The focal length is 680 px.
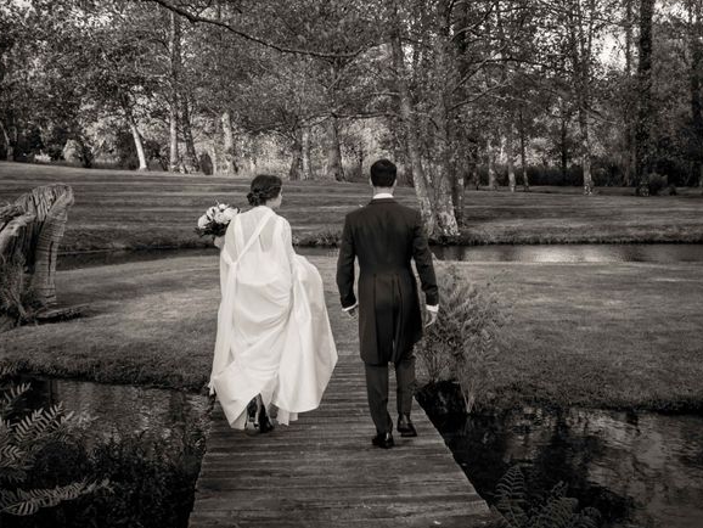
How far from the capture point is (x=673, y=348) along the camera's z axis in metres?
11.1

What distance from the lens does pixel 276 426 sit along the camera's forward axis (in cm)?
664

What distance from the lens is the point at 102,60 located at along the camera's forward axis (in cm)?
4691

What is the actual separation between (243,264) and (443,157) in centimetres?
1960

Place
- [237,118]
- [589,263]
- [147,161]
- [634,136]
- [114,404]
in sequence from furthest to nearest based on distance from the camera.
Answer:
[147,161]
[237,118]
[634,136]
[589,263]
[114,404]

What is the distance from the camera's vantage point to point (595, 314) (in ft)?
44.3

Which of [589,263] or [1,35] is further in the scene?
[1,35]

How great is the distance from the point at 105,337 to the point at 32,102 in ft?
140

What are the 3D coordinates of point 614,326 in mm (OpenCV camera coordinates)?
(4831, 1150, 12520)

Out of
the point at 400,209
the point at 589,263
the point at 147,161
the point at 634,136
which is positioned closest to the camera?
the point at 400,209

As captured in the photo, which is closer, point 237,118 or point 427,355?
point 427,355

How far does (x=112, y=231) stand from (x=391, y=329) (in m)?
25.1

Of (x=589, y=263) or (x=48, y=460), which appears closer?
(x=48, y=460)

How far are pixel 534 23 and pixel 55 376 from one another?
22.2m

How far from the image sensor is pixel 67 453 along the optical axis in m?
6.28

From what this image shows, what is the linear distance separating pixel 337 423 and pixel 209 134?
56.7m

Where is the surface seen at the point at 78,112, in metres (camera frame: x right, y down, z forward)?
(-20.50, -11.37, 50.42)

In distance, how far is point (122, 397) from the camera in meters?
9.65

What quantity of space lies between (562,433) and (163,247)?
72.5ft

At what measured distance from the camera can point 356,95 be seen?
1160 inches

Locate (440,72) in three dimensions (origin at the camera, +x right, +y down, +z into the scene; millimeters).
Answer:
(3078, -6602, 23394)

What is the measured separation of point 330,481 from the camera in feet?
17.1

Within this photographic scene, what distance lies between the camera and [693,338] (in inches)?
458
